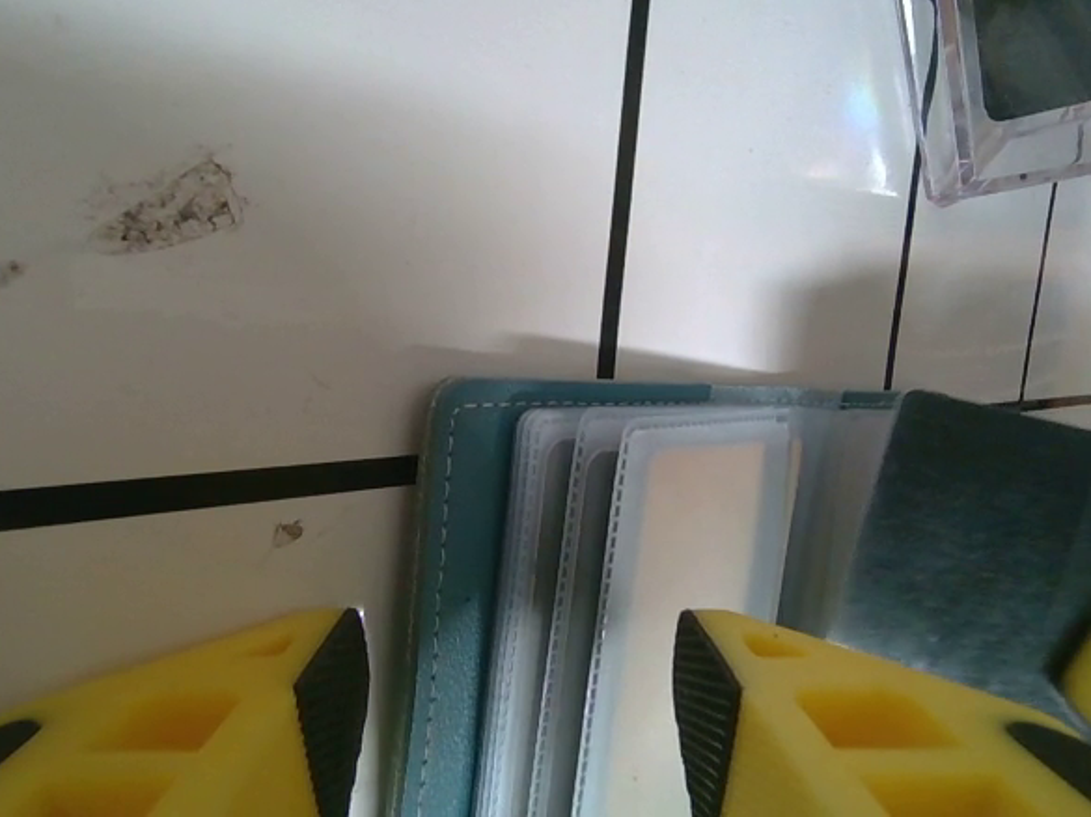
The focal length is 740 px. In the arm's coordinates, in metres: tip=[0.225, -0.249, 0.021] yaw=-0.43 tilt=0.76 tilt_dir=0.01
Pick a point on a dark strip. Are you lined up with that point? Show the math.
Dark strip: at (627, 103)
Where the gripper would land, going straight down: (515, 639)
Gap right in the picture ~ 0.032 m
Gap up in the picture ~ 0.071 m
Picture right, in the arm's axes = (cos(yaw), sin(yaw)) = (cos(-0.43), sin(-0.43)) = (0.909, -0.417)
Picture up, in the arm's axes = (-sin(yaw), cos(yaw)) = (0.417, 0.909)
Move = gap right * picture right + gap up * picture up = 0.032 * (0.909, -0.417) + 0.071 * (0.417, 0.909) = (0.059, 0.051) m
New position = tip + move = (0.225, -0.249) + (0.059, 0.051) = (0.284, -0.198) m
Length of the move = sqrt(0.059**2 + 0.051**2) = 0.078 m
Lined up (within 0.02 m)? 0.078 >= 0.02, so no
